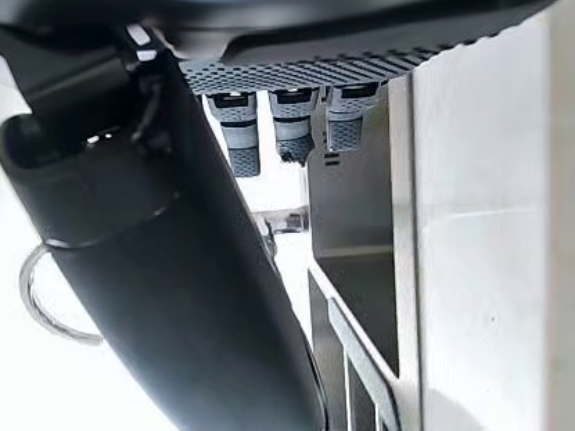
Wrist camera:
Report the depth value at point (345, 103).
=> 13.7 cm
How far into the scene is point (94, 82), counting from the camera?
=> 5.1 cm
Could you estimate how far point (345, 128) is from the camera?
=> 16.0 cm
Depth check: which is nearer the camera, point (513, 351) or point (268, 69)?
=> point (268, 69)
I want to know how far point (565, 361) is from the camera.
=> 14.1 cm
